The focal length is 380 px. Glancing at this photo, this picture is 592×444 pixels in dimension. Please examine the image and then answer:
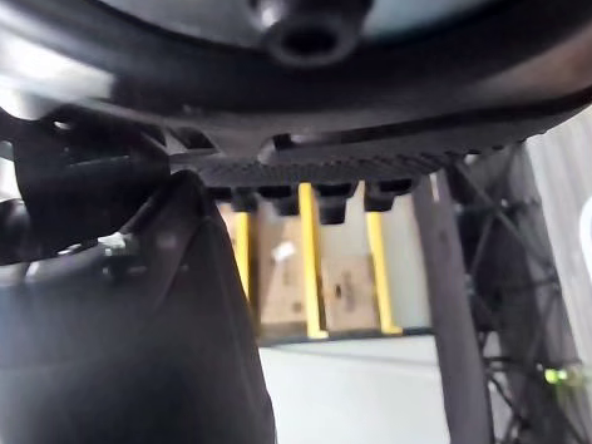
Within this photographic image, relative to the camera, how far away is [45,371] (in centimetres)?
5.7

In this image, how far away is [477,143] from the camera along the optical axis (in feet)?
0.246

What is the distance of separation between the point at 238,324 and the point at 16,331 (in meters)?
0.036

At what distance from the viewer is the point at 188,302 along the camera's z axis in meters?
0.064

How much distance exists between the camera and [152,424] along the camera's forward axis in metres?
0.062

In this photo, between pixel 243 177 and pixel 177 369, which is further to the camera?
pixel 243 177

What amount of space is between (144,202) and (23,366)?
0.109 ft

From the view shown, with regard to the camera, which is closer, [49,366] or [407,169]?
[49,366]

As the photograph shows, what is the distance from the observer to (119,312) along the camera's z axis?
0.057 m

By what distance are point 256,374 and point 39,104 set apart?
6.6 centimetres

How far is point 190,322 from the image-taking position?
6.3 centimetres

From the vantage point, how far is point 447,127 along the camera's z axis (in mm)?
68

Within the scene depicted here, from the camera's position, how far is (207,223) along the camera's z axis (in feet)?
0.240

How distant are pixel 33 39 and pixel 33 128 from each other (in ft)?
0.064

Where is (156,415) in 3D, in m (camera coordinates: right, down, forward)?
(-0.024, 0.033, 0.062)

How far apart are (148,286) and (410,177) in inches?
2.63

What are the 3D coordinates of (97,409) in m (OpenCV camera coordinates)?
(-0.032, 0.031, 0.059)

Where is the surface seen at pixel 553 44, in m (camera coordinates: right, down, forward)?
(0.036, -0.025, 0.058)

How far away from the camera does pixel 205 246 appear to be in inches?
2.81

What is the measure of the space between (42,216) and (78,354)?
27 millimetres
